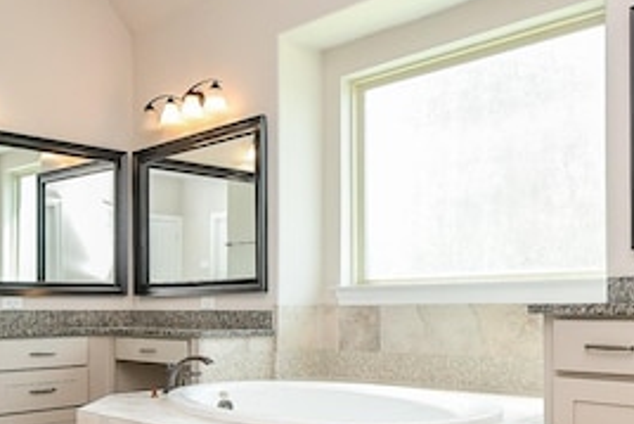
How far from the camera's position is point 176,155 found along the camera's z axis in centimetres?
444

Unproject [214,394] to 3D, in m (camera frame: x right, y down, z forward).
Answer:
(-0.43, 0.78, 3.02)

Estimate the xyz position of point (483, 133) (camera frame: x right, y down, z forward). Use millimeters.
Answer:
(788, -351, 3455)

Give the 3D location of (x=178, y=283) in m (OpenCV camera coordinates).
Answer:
(-0.81, 0.43, 4.31)

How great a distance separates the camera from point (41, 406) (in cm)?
392

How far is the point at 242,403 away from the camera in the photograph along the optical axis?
123 inches

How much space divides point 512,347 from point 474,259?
520 mm

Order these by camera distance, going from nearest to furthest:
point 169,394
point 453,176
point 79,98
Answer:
point 169,394, point 453,176, point 79,98

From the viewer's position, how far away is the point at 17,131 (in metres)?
4.28

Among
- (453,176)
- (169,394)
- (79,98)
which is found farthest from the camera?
(79,98)

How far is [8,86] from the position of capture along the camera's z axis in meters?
4.26

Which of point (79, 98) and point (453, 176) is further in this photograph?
point (79, 98)

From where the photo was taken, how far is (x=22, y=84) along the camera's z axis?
14.2 ft

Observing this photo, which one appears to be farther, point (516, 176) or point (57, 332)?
point (57, 332)

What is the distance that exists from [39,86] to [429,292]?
2555 mm

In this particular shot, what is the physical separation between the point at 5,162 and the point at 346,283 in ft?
6.51

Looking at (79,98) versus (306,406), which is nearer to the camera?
(306,406)

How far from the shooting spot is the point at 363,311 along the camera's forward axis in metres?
3.69

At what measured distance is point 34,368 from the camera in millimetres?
3912

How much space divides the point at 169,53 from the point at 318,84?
1.03 m

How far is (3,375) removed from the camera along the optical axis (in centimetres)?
380

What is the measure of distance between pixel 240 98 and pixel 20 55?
1.28 m

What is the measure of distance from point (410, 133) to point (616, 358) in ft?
6.48
